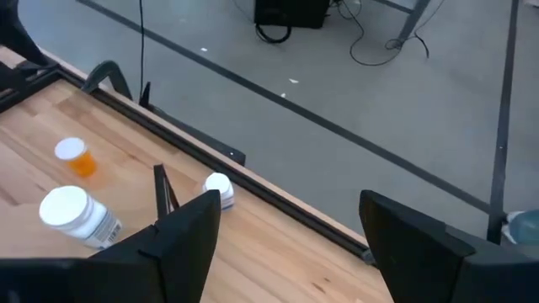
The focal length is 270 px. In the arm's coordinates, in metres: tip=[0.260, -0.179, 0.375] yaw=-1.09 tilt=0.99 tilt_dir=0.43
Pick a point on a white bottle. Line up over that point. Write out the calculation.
White bottle: pixel (73, 214)
Spot straight below the gripper: below the picture
Offset right in the picture ≈ -0.176 m
Offset up in the picture ≈ 0.050 m
Picture right, in the arm's axes = (cos(yaw), sin(yaw)) = (cos(-1.09), sin(-1.09)) = (0.462, -0.887)
Picture up, in the arm's axes = (-sin(yaw), cos(yaw)) = (0.887, 0.462)
Move = offset right · picture right + offset up · picture up = -0.176 · (0.462, -0.887) + 0.050 · (0.887, 0.462) = (-0.037, 0.179) m
Goal = tip + move = (0.260, -0.179) + (-0.037, 0.179) = (0.223, 0.000) m
Length of the move = √((-0.037)² + 0.179²) = 0.183 m
Lined up before moving (within 0.02 m)? 0.183 ≥ 0.02, so no
